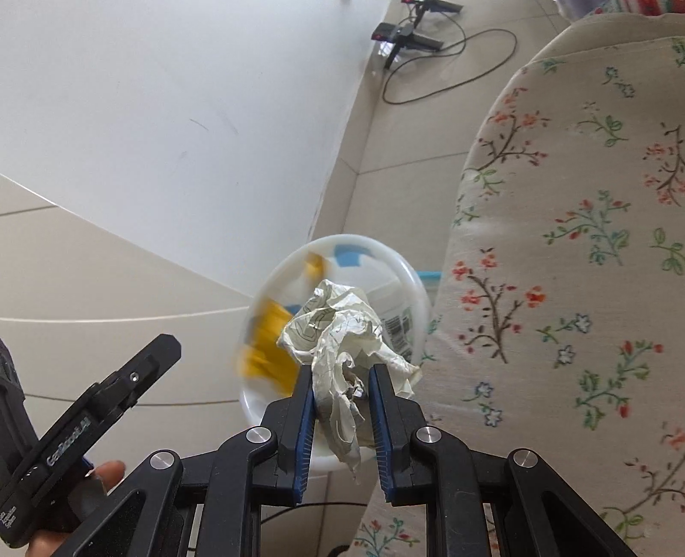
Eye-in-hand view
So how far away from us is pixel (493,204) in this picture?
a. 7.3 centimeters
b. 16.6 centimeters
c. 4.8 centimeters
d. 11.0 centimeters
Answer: b
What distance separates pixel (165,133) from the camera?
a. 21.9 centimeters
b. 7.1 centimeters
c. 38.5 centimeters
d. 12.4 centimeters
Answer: c
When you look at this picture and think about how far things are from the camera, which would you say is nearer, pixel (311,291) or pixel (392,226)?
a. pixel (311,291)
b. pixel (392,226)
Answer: a
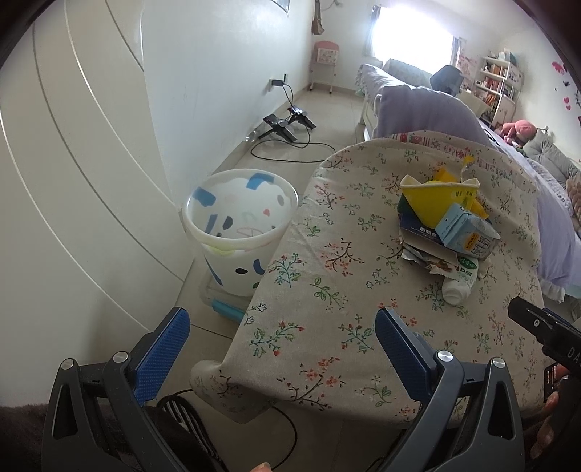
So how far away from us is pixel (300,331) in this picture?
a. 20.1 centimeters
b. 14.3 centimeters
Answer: a
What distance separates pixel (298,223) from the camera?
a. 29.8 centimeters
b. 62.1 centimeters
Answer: a
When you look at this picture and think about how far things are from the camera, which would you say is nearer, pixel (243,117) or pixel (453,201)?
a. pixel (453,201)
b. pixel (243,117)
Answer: a
